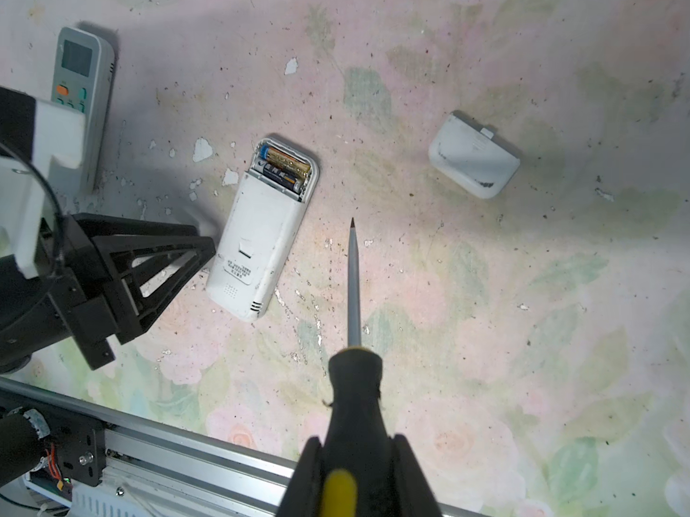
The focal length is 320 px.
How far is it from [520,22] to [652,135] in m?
0.10

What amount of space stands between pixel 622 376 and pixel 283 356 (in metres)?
0.24

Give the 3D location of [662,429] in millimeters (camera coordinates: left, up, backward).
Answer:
(-198, -99, -192)

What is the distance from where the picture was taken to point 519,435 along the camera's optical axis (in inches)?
8.60

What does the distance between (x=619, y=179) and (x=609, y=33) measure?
0.257 ft

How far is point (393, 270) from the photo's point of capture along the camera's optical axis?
238 mm

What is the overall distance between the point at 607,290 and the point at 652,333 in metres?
0.04

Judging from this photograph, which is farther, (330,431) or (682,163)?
(682,163)

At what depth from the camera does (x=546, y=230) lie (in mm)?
204

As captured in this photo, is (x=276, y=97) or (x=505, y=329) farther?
(x=276, y=97)

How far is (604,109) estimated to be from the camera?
189mm

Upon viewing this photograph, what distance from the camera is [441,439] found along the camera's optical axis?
0.775 ft

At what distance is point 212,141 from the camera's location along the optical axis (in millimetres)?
278

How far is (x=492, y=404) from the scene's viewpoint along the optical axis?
0.730 ft

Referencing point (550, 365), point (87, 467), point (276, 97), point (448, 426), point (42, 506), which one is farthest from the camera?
point (42, 506)

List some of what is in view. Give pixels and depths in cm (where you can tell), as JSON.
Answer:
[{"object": "black-and-yellow screwdriver", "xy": [353, 286]}, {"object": "small white cover plate", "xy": [474, 163], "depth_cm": 20.6}]

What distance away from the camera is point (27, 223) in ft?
0.59

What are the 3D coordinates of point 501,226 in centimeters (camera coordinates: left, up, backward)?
(-10.5, 2.0, -21.2)
